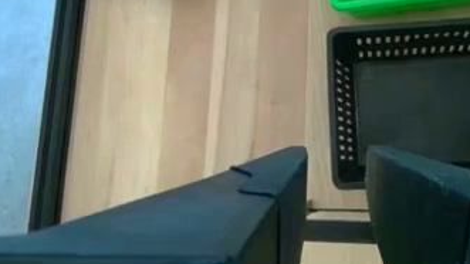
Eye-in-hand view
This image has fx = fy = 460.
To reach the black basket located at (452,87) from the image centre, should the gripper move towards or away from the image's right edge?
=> Towards.
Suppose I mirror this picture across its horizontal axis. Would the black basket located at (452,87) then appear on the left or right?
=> Right.
